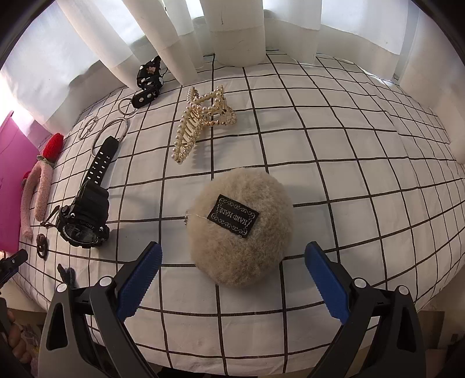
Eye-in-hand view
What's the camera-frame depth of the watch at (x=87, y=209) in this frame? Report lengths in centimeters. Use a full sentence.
From the lens, the watch at (x=87, y=209) is about 11.0 cm away.
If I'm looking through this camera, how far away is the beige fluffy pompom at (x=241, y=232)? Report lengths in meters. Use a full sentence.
The beige fluffy pompom at (x=241, y=232) lies at roughly 0.094 m from the camera.
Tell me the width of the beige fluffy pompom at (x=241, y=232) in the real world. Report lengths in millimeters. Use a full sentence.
Measured across, the beige fluffy pompom at (x=241, y=232) comes to 63 mm.
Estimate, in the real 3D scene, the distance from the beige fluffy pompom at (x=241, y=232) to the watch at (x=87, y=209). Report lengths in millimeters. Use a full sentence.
The beige fluffy pompom at (x=241, y=232) and the watch at (x=87, y=209) sit about 125 mm from each other.
